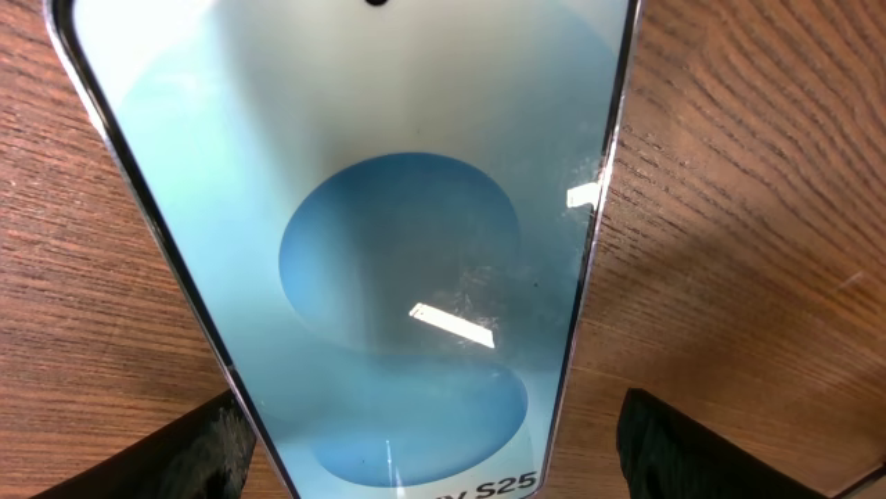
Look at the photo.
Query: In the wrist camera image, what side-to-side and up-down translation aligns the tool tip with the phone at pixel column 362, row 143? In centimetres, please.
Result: 1.1 to the left / 5.7 up
